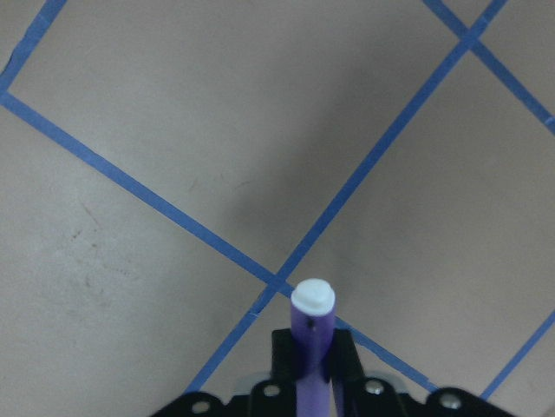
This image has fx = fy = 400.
camera to pixel (503, 143) distance pls
I need it in millimeters. Reply in plain English.
Answer:
I'd estimate 328 mm.
distance camera pixel (176, 30)
I need it in millimeters. Reply in plain English.
Answer:
About 275 mm from the camera.
What is the distance between the camera and pixel (46, 194), in millimeters? Reply in plain English.
Answer:
I'd estimate 288 mm.
Measure the straight-line distance from pixel (176, 30) to pixel (381, 184). I need it in millimeters. Reply in plain English.
Answer:
approx 189 mm
I need the actual distance from pixel (503, 143) to pixel (351, 77), not the on-screen one. I need it in millimeters. Reply in plain English.
Answer:
Best guess: 140 mm.
How much distance separates the camera from pixel (48, 246), in millimeters? Reply in plain English.
Answer:
Pixel (48, 246) sits about 296 mm away.
Pixel (173, 72) is how far from the camera, in millimeters? Reply in plain English.
Answer:
Pixel (173, 72) sits about 281 mm away.
